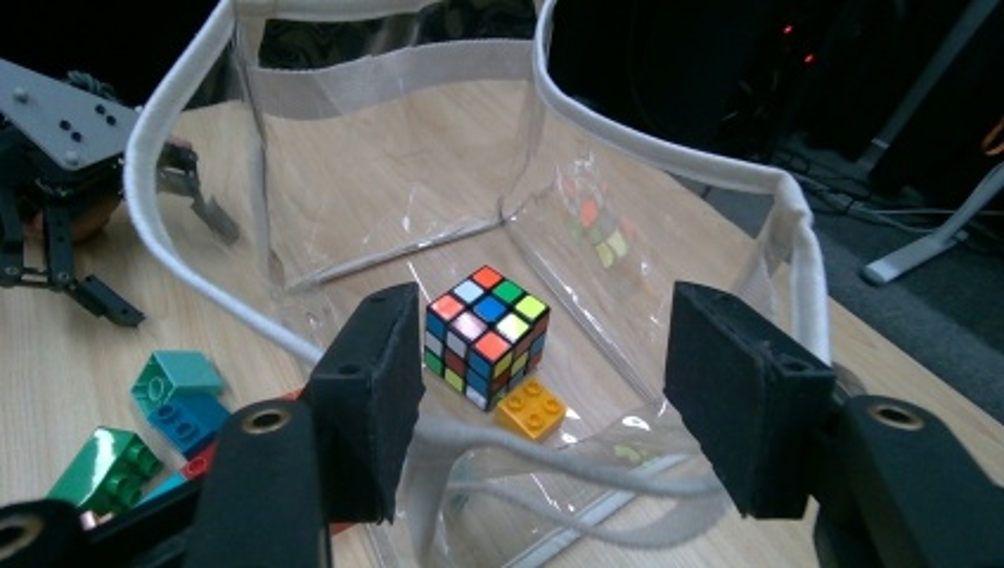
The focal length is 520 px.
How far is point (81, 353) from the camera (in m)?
0.32
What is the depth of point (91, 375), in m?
0.31
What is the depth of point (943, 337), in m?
1.38
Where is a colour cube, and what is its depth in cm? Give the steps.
Position in the image: (486, 318)
Edges: (445, 378), (522, 288)
Apparent span = √((522 − 445)² + (378 − 288)²) = 118 px
Actual span ≈ 7.5 cm
Distance from the camera = focal length × actual span / apparent span = 520 × 7.5 / 118 = 33.1 cm
